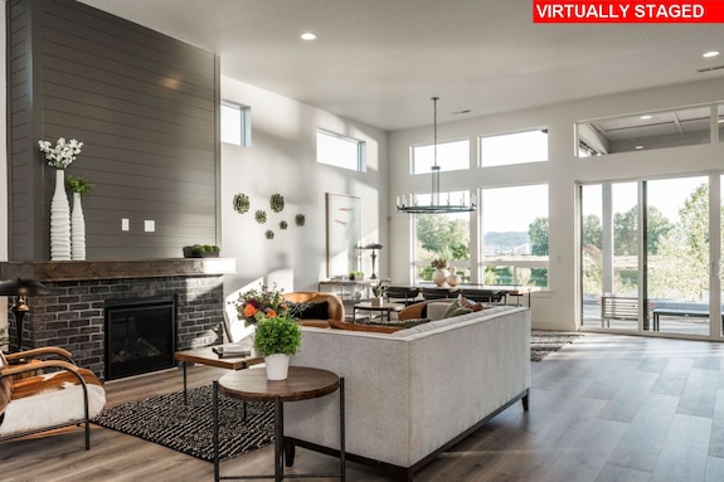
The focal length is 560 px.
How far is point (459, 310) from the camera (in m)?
4.06
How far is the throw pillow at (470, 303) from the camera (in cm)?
431.6
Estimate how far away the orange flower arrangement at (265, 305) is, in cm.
407.0
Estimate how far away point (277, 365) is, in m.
2.71
